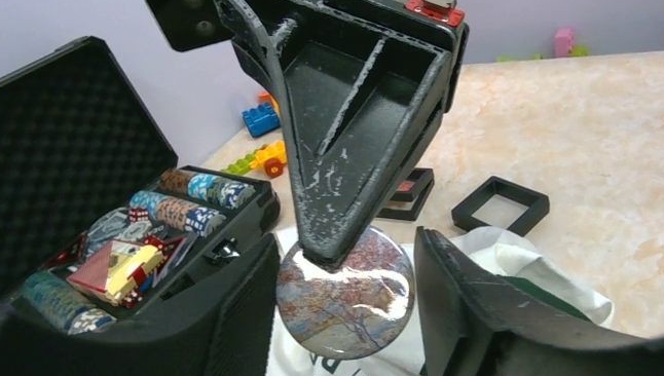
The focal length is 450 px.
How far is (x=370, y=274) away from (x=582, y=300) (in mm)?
213

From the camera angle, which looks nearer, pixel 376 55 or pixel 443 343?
pixel 443 343

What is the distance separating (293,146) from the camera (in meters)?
0.153

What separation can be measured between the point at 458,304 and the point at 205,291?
5.6 centimetres

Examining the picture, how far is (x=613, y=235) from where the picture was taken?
38.6 cm

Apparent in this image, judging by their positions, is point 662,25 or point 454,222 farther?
point 662,25

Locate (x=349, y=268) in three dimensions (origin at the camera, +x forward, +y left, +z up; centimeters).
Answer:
(13.6, -0.6, -2.5)

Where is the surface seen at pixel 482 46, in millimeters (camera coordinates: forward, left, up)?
(793, -275, 258)

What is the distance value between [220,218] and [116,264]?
0.117 metres

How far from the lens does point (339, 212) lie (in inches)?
5.56

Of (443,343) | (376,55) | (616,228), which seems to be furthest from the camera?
(616,228)

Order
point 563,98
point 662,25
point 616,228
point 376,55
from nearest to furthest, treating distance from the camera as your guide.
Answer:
point 376,55, point 616,228, point 563,98, point 662,25

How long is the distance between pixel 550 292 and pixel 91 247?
0.520m

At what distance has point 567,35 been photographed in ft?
2.266

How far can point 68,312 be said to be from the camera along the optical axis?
0.458 m

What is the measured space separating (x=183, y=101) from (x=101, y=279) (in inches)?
14.78

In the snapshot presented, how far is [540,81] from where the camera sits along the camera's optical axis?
635mm

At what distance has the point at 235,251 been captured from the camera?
0.494 m

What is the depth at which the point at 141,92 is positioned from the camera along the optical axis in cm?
69.7

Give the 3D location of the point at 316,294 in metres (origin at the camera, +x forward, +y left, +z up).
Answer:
(0.133, 0.005, -0.032)

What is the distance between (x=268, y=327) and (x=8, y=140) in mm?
528

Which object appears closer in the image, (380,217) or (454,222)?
(454,222)

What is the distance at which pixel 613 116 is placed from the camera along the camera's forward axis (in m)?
0.515
